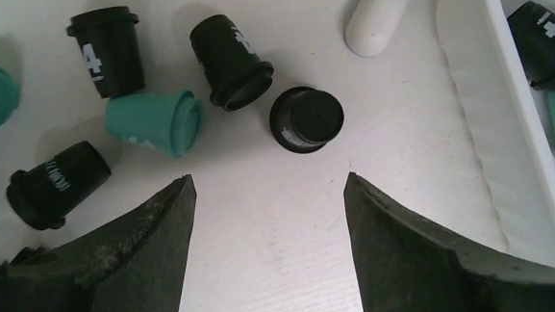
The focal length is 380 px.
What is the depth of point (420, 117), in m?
0.213
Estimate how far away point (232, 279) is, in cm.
21.4
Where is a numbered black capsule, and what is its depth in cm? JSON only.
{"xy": [106, 34], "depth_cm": 18.3}
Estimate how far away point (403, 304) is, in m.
0.088
